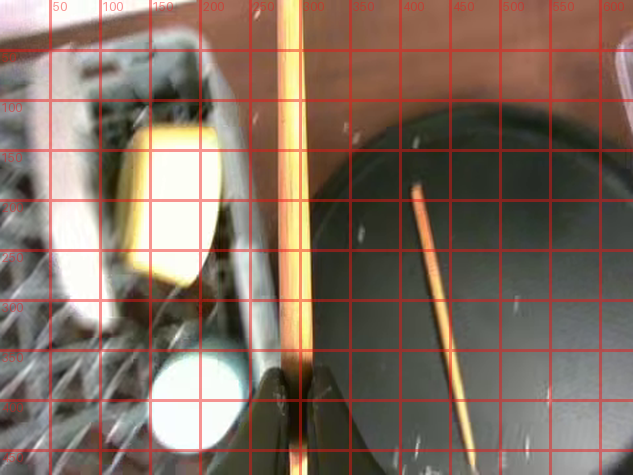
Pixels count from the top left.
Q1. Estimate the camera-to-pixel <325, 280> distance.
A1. 38 centimetres or so.

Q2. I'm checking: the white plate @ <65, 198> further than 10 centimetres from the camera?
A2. yes

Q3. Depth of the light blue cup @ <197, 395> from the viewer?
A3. I'd say 27 centimetres.

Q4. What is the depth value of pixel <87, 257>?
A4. Depth: 22 centimetres.

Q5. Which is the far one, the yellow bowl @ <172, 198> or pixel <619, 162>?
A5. Pixel <619, 162>.

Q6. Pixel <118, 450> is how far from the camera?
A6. About 36 centimetres.

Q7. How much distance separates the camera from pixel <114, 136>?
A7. Roughly 36 centimetres from the viewpoint.

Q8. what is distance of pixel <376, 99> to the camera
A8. The depth is 40 centimetres.

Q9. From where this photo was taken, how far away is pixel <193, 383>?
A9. Its depth is about 27 centimetres.

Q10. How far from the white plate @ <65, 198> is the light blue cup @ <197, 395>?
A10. ~14 centimetres

